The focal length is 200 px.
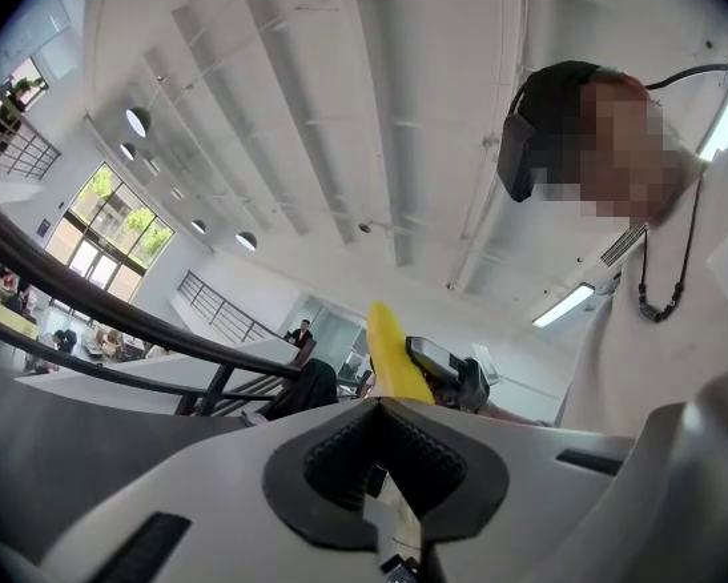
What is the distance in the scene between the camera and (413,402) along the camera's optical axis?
3.79 inches

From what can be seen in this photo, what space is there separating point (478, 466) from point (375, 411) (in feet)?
0.20

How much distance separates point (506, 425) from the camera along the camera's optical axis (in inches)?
2.35

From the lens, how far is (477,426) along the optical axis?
6.4cm

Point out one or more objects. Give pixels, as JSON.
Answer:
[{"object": "corn cob", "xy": [393, 354]}]

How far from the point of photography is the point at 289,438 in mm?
64

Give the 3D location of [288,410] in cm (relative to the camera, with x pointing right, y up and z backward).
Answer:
(-42.3, -64.2, -96.9)

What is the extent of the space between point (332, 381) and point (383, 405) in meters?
1.17

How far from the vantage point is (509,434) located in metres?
0.05

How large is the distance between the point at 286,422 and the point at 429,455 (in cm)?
6.2

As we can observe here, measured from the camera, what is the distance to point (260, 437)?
64mm

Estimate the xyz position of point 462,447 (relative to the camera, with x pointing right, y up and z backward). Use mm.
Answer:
(34, -55, -54)

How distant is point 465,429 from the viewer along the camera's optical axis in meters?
0.06

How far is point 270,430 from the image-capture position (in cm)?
6.9
